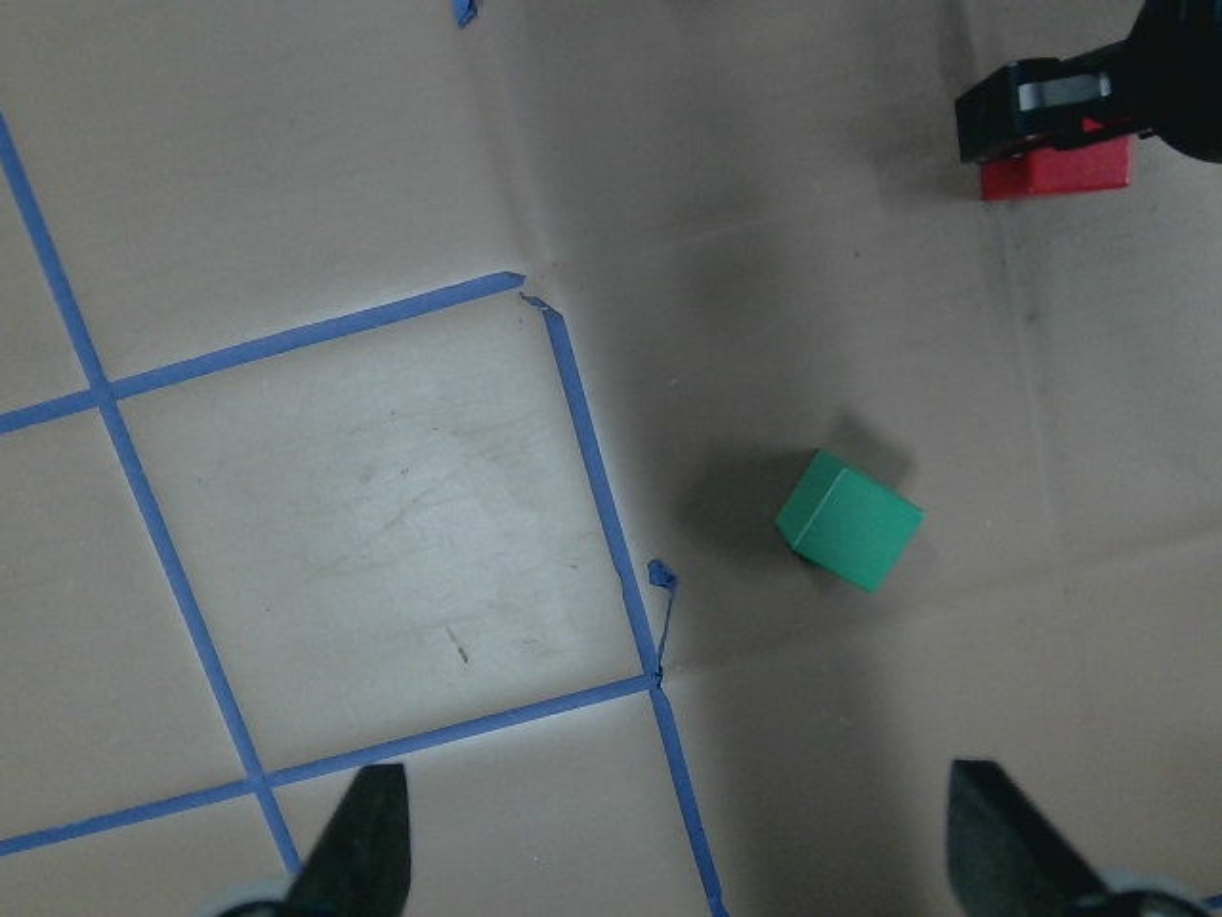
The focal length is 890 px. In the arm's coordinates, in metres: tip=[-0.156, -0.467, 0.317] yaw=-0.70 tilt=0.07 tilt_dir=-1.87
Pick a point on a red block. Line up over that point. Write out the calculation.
Red block: at (1100, 167)
Spot straight below the gripper: (625, 461)
Offset right in the picture ≈ 0.217 m
Offset up in the picture ≈ 0.141 m
Picture right, in the arm's axes = (cos(yaw), sin(yaw)) = (cos(-0.70), sin(-0.70)) = (0.765, -0.644)
Picture up, in the arm's axes = (-sin(yaw), cos(yaw)) = (0.644, 0.765)
Move = offset right · picture right + offset up · picture up = 0.217 · (0.765, -0.644) + 0.141 · (0.644, 0.765) = (0.257, -0.032) m
Target = tip + move = (-0.156, -0.467) + (0.257, -0.032) = (0.101, -0.499) m
Length of the move = √(0.257² + (-0.032)²) = 0.259 m
Lined up before the move (within 0.02 m)? 0.259 ≥ 0.02, so no
